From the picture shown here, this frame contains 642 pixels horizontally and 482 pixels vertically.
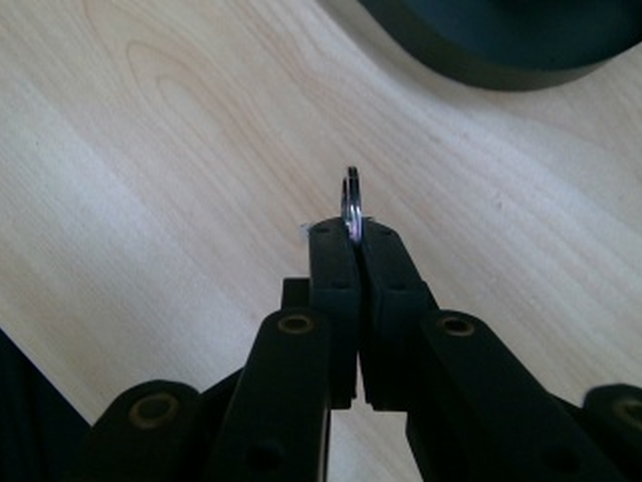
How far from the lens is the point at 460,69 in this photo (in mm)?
187

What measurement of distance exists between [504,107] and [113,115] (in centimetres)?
18.2

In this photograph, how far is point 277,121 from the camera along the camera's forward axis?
20.2 centimetres

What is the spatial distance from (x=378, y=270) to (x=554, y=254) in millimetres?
154

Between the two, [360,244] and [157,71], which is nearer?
[360,244]

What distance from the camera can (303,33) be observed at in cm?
20.1

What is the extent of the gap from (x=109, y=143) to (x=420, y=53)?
14.8 cm

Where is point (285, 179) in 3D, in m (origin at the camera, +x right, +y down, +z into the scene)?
(-0.016, -0.028, 0.203)

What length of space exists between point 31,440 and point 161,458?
22.2 centimetres

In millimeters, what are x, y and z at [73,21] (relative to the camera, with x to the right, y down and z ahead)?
(-116, -103, 202)

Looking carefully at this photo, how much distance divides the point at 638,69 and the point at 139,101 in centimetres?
23.1

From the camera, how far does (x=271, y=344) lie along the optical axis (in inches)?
2.66

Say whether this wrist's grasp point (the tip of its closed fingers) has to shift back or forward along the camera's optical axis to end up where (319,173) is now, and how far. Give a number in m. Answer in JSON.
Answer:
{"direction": "forward", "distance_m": 0.090}

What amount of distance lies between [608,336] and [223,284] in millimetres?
181

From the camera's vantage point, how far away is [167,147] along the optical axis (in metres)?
0.203

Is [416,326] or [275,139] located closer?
[416,326]

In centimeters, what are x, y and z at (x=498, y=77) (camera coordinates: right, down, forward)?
(7.4, -6.9, 18.3)

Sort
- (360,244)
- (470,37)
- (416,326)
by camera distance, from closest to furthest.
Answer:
1. (416,326)
2. (360,244)
3. (470,37)

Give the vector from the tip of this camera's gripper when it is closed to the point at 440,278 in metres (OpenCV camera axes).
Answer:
(0.048, 0.011, 0.091)

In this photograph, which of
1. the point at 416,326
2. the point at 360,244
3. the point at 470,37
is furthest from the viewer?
the point at 470,37

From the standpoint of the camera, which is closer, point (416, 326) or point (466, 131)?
point (416, 326)

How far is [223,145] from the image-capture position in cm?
20.3

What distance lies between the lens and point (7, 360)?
8.30 inches

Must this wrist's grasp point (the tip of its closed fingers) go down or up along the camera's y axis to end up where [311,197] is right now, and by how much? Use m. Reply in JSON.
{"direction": "up", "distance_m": 0.026}

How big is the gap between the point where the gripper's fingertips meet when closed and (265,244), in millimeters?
97

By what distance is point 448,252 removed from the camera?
0.667 feet

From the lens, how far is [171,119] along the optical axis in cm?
20.2
